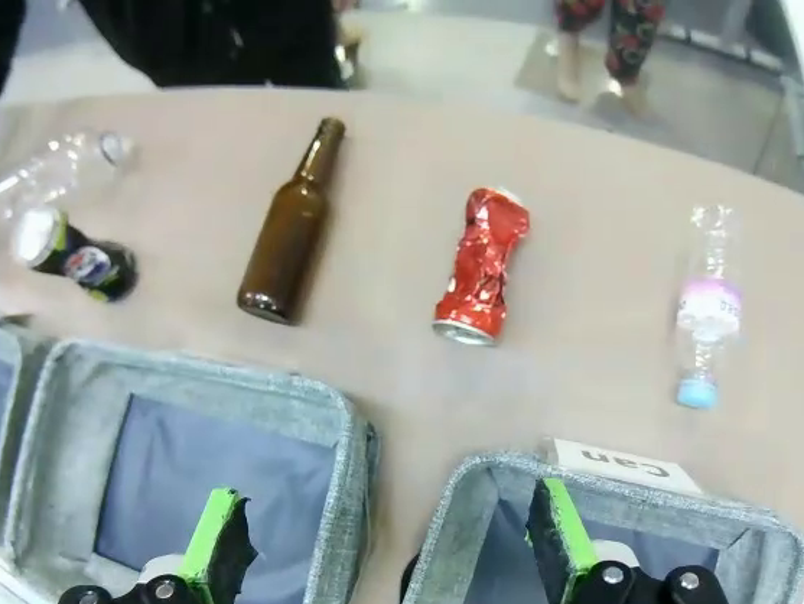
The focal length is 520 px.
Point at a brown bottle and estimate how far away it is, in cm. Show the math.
Location: (290, 233)
Edge pixels: (268, 210), (325, 226)
Span in the image = sqrt((325 - 268)**2 + (226 - 210)**2) = 59 px
True span ~ 5.2 cm
Depth = focal length * true span / span in the image = 520 * 5.2 / 59 = 45.8 cm
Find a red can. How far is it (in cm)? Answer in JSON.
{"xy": [482, 266], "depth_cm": 39.3}
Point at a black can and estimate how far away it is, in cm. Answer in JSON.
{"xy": [75, 253], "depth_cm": 42.0}
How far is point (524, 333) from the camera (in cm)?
41.6
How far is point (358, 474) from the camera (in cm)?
34.9
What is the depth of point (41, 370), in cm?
43.7
